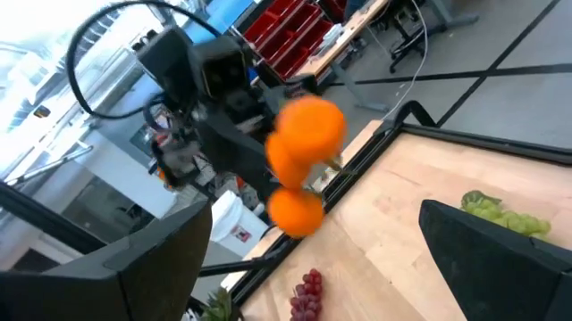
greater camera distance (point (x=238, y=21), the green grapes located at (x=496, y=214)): point (x=238, y=21)
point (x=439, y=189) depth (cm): 55.3
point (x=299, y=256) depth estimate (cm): 74.1
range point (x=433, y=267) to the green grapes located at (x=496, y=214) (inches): 5.2
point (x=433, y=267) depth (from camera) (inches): 18.0
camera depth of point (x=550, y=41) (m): 1.783
